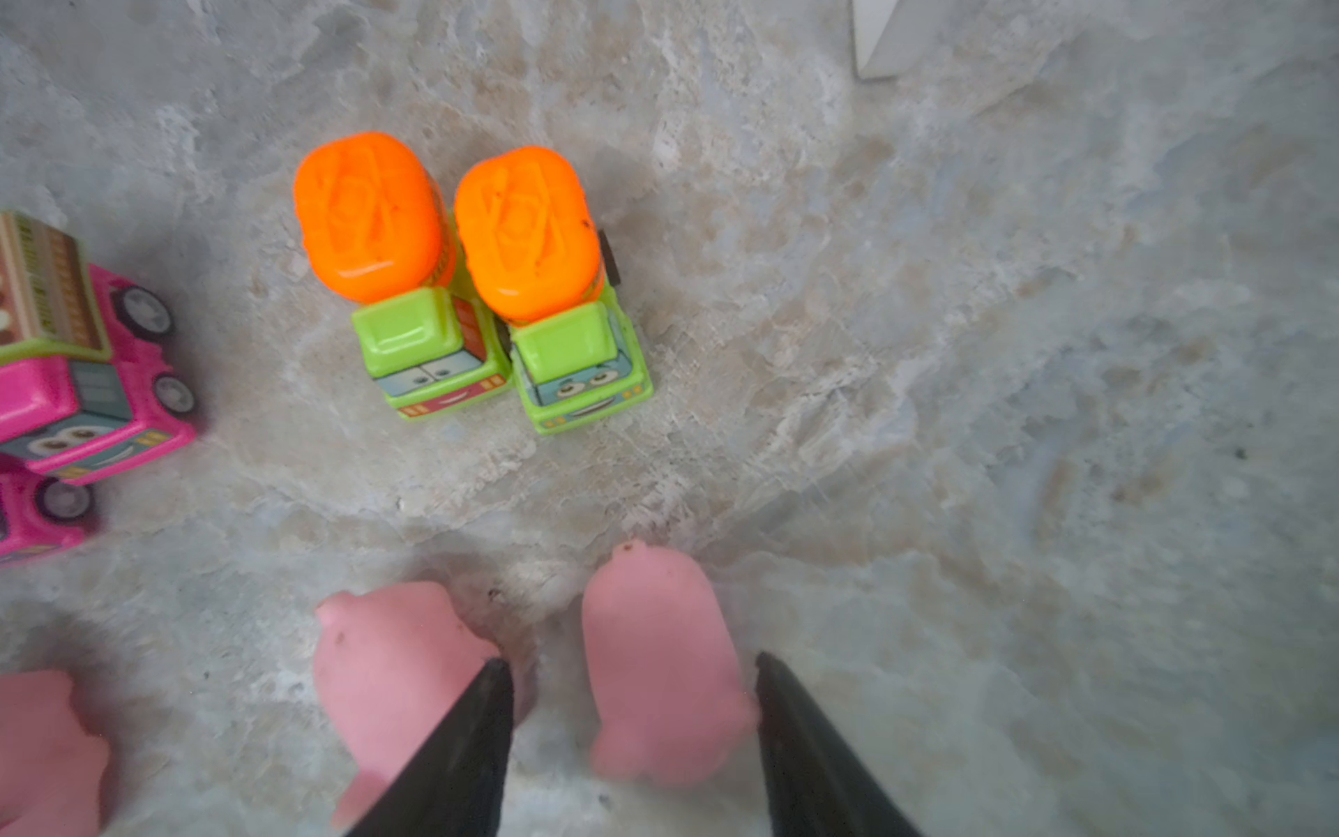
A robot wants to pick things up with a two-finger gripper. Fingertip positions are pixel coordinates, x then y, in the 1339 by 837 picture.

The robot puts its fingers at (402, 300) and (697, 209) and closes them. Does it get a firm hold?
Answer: No

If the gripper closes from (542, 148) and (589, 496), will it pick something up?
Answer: Yes

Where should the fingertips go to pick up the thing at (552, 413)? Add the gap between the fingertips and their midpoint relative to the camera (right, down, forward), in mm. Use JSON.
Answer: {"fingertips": [[508, 142], [672, 474]], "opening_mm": 86, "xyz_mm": [-11, -26, 113]}

